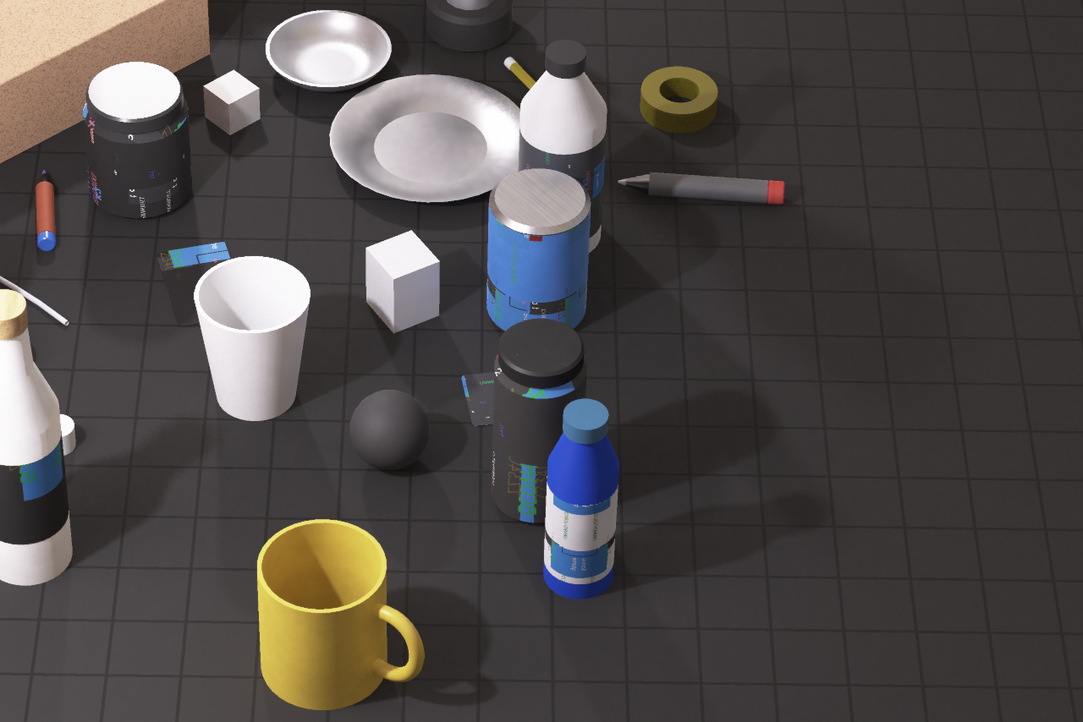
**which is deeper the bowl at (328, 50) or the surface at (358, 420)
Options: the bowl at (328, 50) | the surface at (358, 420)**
the bowl at (328, 50)

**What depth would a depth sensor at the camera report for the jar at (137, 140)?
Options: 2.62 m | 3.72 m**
2.62 m

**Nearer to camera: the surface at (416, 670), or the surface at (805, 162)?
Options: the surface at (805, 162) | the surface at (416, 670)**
the surface at (416, 670)

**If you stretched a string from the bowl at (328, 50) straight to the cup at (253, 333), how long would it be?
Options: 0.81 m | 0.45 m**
0.45 m

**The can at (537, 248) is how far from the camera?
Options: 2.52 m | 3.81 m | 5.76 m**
2.52 m

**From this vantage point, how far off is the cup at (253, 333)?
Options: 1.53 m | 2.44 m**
2.44 m

